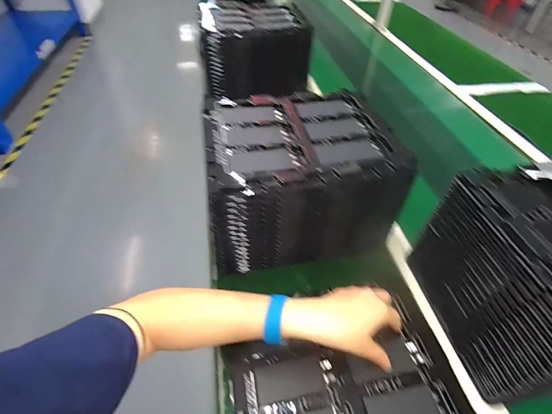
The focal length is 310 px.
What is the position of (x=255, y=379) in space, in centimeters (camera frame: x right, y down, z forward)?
(-2.6, 21.3, 37.9)

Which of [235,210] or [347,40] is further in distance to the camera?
[347,40]

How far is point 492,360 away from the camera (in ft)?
1.167

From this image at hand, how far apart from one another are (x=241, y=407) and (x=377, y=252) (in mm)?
287

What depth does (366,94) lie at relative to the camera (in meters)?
1.406

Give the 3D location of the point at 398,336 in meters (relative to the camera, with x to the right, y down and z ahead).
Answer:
(0.166, 0.175, 0.416)

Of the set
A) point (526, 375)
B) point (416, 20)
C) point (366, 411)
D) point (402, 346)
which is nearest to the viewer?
point (526, 375)

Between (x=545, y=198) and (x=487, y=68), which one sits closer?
(x=545, y=198)

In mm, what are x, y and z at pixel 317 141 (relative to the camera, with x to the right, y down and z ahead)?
(59, -93, 433)

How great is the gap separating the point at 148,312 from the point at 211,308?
7.0 cm

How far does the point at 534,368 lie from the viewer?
0.305 meters

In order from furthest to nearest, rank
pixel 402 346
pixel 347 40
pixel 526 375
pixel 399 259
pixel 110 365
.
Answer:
pixel 347 40 → pixel 399 259 → pixel 402 346 → pixel 526 375 → pixel 110 365

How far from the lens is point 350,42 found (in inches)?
67.11

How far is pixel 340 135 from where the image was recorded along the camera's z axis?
440 millimetres

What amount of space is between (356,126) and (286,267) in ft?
0.795

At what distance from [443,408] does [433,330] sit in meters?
0.096

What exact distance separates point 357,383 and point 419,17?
1440 millimetres

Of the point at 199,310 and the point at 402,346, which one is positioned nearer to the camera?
the point at 199,310

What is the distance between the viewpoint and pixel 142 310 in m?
0.349

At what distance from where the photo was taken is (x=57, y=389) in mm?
220

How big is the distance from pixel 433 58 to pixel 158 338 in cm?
154.4

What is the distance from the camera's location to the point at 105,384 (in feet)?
0.859

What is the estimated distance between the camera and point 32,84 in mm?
2129
